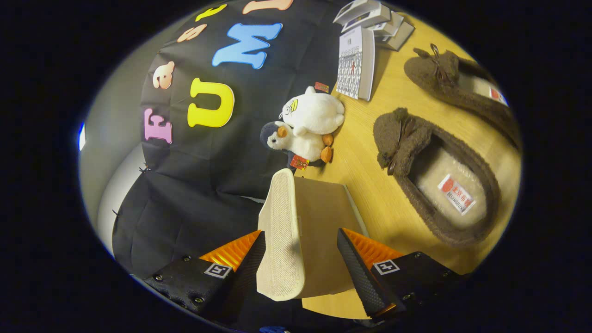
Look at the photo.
1. I'd like to know the distance between the beige woven-textured storage box at (324, 231) and the patterned white book at (354, 67). Measure in cm.
41 cm
2. How far would I have to move to get from the pale wooden table at (374, 194) to the point at (358, 227) in a straight line in cm?
8 cm
3. If I'm looking through this camera, how far away is the patterned white book at (354, 67) in cm?
27 cm
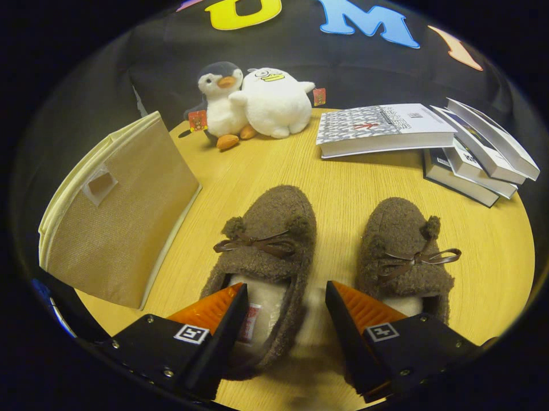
4. I'd like to know the distance between the point at (334, 177) and the point at (191, 140). Measure in cm.
46 cm
5. How far would I have to move to get from the point at (335, 114) to the point at (283, 90) in a straight line in cm?
13 cm
6. If I'm looking through this camera, how far away is the point at (209, 319) in cm?
8 cm
